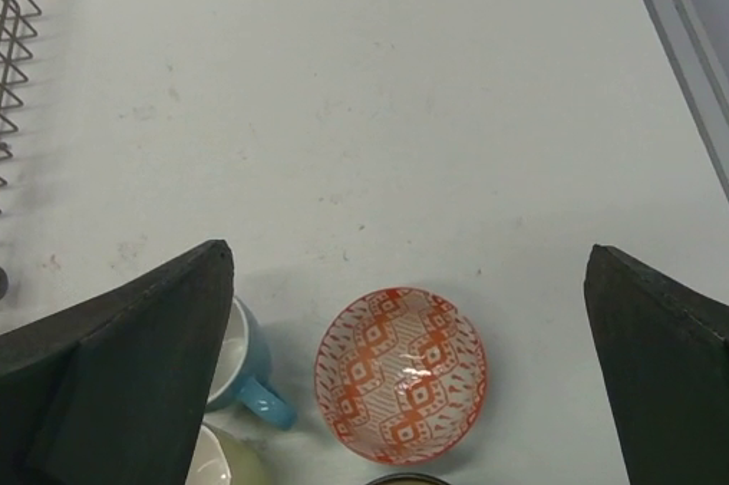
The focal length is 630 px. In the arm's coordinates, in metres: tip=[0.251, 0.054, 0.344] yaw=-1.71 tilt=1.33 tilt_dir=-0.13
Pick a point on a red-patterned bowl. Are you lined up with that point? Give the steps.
Red-patterned bowl: at (399, 368)
Where the gripper would land, going straight down: (435, 404)
Gap right in the image ≈ -0.026 m
Gap up in the image ≈ 0.028 m
Image right, in the arm's axes = (cos(yaw), sin(yaw)) = (cos(-1.71), sin(-1.71)) = (-0.139, -0.990)
Image up, in the arm's axes = (-sin(yaw), cos(yaw)) = (0.990, -0.139)
Move = gap right × image right + gap up × image up = -0.026 × (-0.139, -0.990) + 0.028 × (0.990, -0.139) = (0.031, 0.022) m
Target = tip + move = (0.251, 0.054) + (0.031, 0.022) = (0.282, 0.076) m
Length of the move = √(0.031² + 0.022²) = 0.038 m
Lined up (within 0.02 m)? 0.038 ≥ 0.02, so no
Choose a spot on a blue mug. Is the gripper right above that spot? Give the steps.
Blue mug: at (243, 362)
Where the gripper would land, going straight down: (435, 404)
Gap right in the image ≈ -0.115 m
Gap up in the image ≈ 0.016 m
Image right, in the arm's axes = (cos(yaw), sin(yaw)) = (cos(-1.71), sin(-1.71)) = (-0.139, -0.990)
Image up, in the arm's axes = (-sin(yaw), cos(yaw)) = (0.990, -0.139)
Move = gap right × image right + gap up × image up = -0.115 × (-0.139, -0.990) + 0.016 × (0.990, -0.139) = (0.032, 0.112) m
Target = tip + move = (0.251, 0.054) + (0.032, 0.112) = (0.283, 0.166) m
Length of the move = √(0.032² + 0.112²) = 0.116 m
Lined up (within 0.02 m)? 0.116 ≥ 0.02, so no
